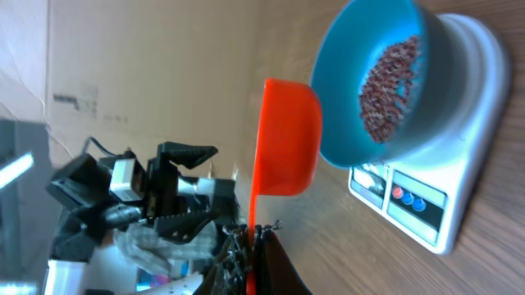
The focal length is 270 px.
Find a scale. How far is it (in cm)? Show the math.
Location: (414, 188)
Edge pixels: (392, 223), (497, 40)
Apparent size = sqrt((497 - 392)^2 + (223 - 40)^2) = 211 px
True size: about 19.6 cm
Depth = focal length * true size / apparent size = 270 * 19.6 / 211 = 25.1 cm
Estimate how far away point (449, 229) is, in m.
0.236
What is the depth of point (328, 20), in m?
0.518
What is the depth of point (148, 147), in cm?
102.0
